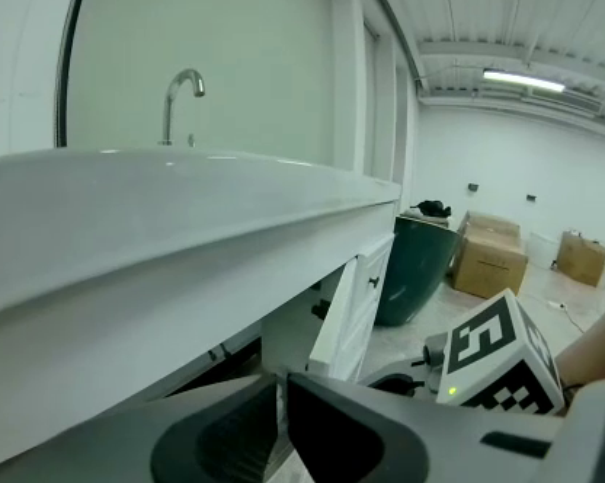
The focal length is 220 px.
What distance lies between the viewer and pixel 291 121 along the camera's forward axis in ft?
3.91

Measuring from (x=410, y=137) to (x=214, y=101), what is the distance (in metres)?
3.53

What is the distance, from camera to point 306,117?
4.239 ft

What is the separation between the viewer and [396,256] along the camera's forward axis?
0.94m

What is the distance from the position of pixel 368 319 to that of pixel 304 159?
104.6 centimetres

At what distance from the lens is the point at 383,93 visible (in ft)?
7.38

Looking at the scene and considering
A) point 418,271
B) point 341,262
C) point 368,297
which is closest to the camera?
point 341,262

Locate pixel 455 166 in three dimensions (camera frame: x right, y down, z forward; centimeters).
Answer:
(307.5, -156.1, 396.1)

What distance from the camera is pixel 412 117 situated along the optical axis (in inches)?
131.13

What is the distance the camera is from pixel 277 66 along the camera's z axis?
3.301ft

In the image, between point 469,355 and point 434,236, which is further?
point 434,236

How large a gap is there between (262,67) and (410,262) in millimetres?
1149

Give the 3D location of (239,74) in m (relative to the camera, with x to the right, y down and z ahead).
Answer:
(-0.258, -0.736, 0.835)

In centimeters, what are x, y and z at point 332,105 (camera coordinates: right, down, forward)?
(23.1, -101.6, 154.0)

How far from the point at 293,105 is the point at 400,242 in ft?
3.08

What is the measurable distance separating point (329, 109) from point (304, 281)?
1621 mm

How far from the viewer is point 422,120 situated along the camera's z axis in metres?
4.07

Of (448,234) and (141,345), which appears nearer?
(141,345)

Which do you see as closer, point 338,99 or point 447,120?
point 338,99

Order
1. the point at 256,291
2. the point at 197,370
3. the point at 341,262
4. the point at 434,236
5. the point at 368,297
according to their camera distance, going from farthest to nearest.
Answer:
the point at 434,236, the point at 197,370, the point at 368,297, the point at 341,262, the point at 256,291

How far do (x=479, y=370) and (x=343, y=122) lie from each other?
1.77 m

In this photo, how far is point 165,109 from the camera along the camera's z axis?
0.44 m

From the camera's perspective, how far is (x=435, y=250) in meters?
0.89
